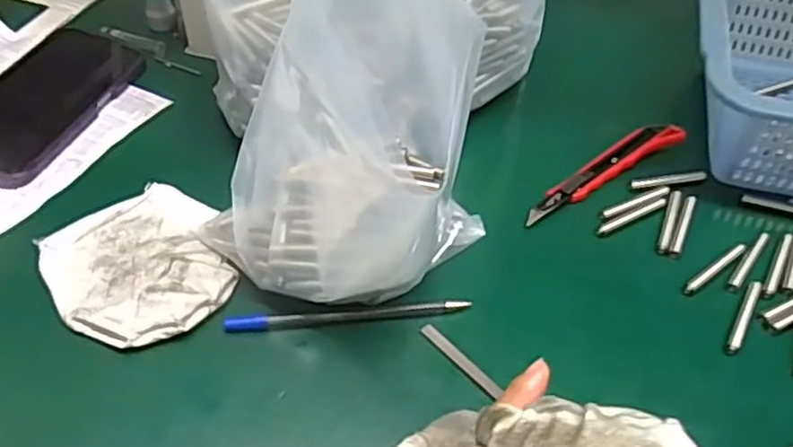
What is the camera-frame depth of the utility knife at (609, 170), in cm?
50.8
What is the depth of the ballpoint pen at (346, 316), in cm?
41.2
